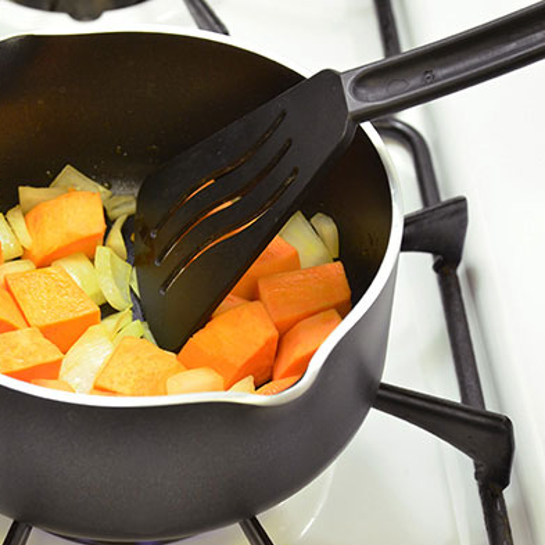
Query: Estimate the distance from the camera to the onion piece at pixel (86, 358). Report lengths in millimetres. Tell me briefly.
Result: That's 559 millimetres.
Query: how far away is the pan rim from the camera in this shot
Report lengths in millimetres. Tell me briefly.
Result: About 468 millimetres.
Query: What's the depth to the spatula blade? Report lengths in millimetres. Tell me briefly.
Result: 557 millimetres or so.
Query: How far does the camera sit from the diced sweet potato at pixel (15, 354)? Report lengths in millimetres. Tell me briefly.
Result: 533 millimetres from the camera.
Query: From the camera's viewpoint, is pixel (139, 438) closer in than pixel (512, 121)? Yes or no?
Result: Yes.
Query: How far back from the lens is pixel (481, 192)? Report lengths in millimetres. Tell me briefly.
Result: Looks like 627 millimetres.
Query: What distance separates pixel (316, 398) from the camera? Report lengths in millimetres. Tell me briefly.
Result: 491 millimetres.
